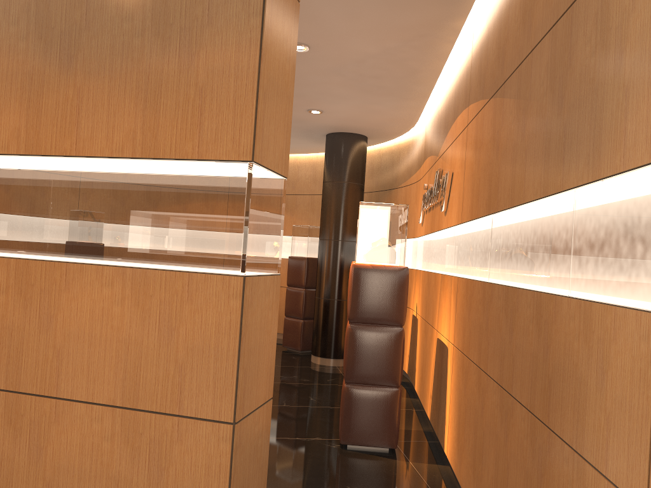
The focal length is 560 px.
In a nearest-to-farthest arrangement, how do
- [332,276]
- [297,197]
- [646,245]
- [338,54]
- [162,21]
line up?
1. [646,245]
2. [162,21]
3. [338,54]
4. [332,276]
5. [297,197]

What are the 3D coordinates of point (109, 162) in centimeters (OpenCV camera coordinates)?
(-81, -31, 212)

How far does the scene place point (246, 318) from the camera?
78.9 inches

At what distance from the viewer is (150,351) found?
2.04 meters

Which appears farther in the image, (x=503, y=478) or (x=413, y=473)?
(x=413, y=473)

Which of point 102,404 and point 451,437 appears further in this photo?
point 451,437

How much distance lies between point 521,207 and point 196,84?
1.63 metres

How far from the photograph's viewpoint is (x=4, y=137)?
2227 millimetres

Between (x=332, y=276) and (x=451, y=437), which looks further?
(x=332, y=276)

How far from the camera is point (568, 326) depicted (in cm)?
205

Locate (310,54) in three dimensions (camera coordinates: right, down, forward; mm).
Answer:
(-132, -1678, 4985)

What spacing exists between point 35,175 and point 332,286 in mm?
5956

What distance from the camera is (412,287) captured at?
7.27 metres

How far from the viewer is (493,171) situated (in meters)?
3.36

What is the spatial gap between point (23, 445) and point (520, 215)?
7.78 ft

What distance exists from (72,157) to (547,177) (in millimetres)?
1918

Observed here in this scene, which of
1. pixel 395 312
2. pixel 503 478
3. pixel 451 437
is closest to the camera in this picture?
pixel 503 478

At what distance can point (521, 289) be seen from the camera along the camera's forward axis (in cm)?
264

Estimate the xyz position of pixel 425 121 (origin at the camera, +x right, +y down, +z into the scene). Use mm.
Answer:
(1262, -1551, 7107)

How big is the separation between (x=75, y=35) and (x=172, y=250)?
0.93 meters

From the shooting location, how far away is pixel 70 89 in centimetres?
216

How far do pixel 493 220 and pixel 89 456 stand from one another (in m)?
2.40

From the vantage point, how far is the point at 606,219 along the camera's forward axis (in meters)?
1.81
